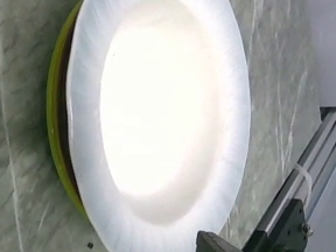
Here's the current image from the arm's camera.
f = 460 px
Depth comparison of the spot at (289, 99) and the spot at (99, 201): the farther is the spot at (289, 99).
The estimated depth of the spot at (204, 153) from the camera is 31.0 centimetres.
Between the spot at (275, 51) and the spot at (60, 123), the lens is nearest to the spot at (60, 123).
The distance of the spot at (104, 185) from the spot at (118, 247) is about 3.1 centimetres.
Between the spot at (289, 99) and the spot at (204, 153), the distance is 25.8 centimetres.
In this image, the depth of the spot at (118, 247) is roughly 21.2 centimetres.
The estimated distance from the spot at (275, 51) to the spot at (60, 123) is 34.0 centimetres.
